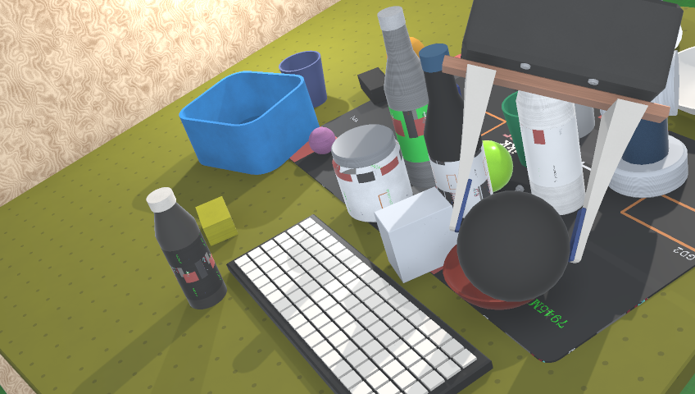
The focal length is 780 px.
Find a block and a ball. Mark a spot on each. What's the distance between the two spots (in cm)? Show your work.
Block: pixel (417, 233), depth ≈ 84.1 cm
Ball: pixel (513, 245), depth ≈ 37.3 cm
Difference across the image ≈ 1.6 cm
Depth difference = 84.1 − 37.3 = 46.8 cm
Straight-line distance = √(difference across the image² + depth difference²) = √(1.6² + 46.8²) = 46.8 cm
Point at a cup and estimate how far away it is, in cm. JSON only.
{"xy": [309, 73], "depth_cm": 125.2}
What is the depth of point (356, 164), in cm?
92.7
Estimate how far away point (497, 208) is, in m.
0.38
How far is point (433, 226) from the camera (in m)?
0.84
